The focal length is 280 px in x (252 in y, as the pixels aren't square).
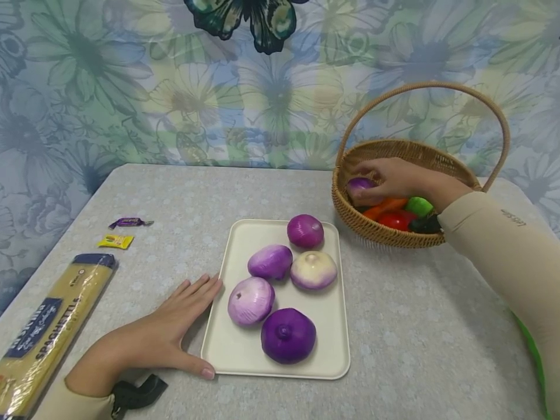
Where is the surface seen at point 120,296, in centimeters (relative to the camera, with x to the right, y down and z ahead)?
(-26.9, 16.3, 47.8)

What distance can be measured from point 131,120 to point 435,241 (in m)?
0.645

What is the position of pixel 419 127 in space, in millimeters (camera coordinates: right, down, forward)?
(294, -193, 584)

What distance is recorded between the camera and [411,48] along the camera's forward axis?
0.456m

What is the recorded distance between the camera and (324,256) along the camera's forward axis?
18.05 inches

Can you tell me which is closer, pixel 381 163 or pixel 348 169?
pixel 381 163

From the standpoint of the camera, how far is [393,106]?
0.542 metres

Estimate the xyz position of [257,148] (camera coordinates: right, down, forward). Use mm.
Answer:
(-56, -169, 686)

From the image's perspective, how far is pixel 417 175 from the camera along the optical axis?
0.427 metres

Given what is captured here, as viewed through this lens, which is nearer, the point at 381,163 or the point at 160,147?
the point at 381,163

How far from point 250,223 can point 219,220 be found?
73 mm

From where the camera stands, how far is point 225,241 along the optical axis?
1.807ft

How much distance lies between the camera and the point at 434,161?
0.581 metres

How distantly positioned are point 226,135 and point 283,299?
425mm

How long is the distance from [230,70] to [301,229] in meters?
0.358

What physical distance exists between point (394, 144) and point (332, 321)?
0.422 meters

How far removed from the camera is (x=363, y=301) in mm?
465

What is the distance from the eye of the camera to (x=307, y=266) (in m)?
0.451

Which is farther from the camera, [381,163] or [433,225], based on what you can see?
[381,163]

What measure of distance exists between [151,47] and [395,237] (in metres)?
0.531

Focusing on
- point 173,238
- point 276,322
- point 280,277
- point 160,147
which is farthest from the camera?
point 160,147

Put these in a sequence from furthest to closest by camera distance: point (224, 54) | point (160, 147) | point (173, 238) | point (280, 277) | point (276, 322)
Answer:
point (160, 147), point (173, 238), point (224, 54), point (280, 277), point (276, 322)

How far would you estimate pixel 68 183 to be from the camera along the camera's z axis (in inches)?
22.51
